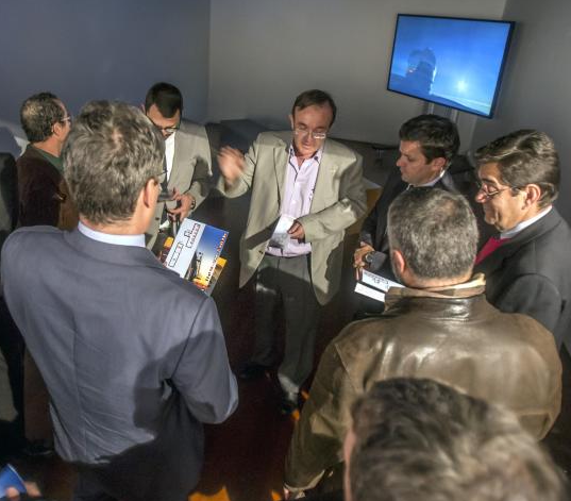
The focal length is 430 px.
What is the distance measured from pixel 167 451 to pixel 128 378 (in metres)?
0.33

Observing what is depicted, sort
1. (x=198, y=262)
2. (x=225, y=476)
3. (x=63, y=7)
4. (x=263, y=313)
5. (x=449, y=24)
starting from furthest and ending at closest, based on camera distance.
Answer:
1. (x=449, y=24)
2. (x=63, y=7)
3. (x=263, y=313)
4. (x=225, y=476)
5. (x=198, y=262)

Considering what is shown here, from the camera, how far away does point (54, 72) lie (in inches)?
149

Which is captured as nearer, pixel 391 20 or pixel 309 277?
pixel 309 277

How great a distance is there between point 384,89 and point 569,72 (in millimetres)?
3993

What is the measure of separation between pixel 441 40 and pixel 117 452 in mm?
6694

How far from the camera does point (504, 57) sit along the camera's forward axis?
521 centimetres

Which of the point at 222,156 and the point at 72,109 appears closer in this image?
the point at 222,156

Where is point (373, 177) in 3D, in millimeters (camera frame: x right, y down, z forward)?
(1321, -1096, 6471)

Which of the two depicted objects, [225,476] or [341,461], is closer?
[341,461]

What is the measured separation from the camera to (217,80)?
785cm

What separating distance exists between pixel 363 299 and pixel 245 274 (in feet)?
2.72

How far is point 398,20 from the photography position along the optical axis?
267 inches

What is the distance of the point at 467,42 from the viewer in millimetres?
5796

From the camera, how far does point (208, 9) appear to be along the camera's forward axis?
7.34 metres

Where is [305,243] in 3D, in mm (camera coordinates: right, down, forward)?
(103, -37, 2196)

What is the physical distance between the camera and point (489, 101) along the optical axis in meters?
5.41

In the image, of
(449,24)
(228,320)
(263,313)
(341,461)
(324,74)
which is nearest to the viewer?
(341,461)

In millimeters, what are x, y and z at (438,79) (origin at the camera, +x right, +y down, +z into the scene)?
(2195, -2452, 6243)

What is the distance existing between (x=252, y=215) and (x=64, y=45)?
2897mm

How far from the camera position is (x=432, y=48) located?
633 cm

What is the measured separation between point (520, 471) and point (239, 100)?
8.11 meters

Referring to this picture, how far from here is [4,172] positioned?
1.57 m
